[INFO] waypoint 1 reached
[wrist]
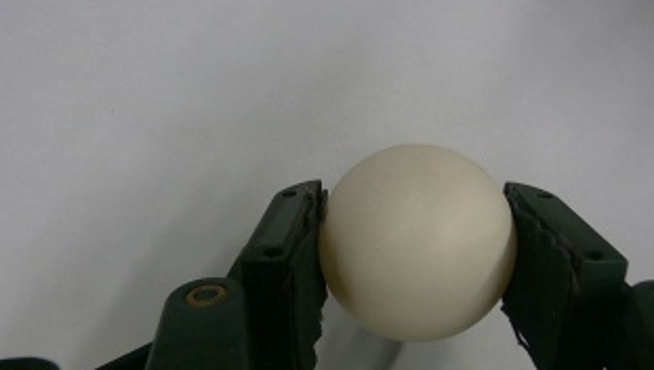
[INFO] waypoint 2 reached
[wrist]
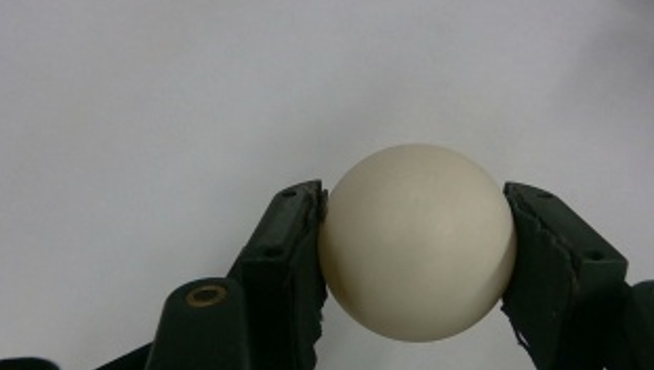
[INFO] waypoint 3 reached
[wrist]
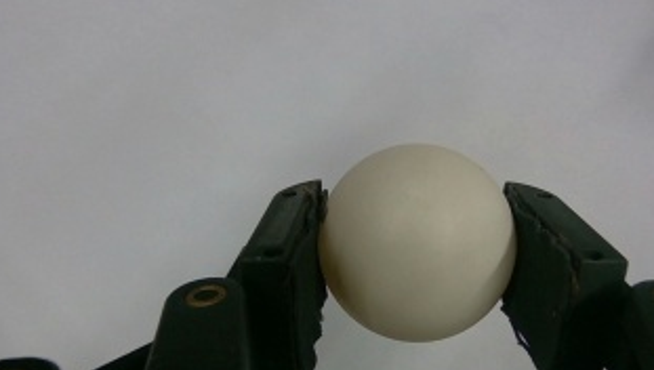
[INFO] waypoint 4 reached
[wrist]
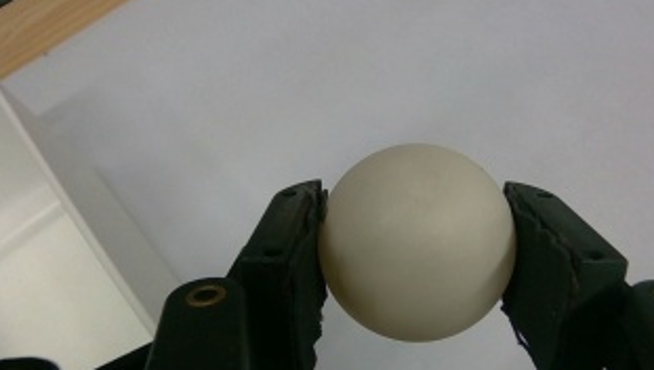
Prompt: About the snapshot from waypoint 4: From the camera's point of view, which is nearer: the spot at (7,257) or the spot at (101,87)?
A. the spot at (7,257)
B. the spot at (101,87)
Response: A. the spot at (7,257)

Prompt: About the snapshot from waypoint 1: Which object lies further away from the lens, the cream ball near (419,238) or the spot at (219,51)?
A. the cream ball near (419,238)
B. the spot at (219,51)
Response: B. the spot at (219,51)

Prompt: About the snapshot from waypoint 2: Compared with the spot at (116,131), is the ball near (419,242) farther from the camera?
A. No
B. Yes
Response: A. No

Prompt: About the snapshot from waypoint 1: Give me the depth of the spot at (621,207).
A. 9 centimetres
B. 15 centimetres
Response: B. 15 centimetres

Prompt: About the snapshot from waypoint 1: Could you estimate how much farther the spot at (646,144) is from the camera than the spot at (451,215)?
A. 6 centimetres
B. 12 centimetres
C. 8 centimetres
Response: C. 8 centimetres

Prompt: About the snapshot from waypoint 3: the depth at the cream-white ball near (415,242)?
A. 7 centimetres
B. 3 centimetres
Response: A. 7 centimetres

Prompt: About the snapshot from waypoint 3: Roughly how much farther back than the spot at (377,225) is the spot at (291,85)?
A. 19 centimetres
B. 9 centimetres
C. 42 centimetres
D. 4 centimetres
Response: A. 19 centimetres

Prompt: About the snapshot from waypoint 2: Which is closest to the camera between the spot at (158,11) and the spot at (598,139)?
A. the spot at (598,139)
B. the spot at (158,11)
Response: A. the spot at (598,139)

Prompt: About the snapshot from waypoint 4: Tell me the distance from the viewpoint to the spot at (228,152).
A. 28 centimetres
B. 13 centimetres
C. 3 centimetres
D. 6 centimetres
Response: A. 28 centimetres

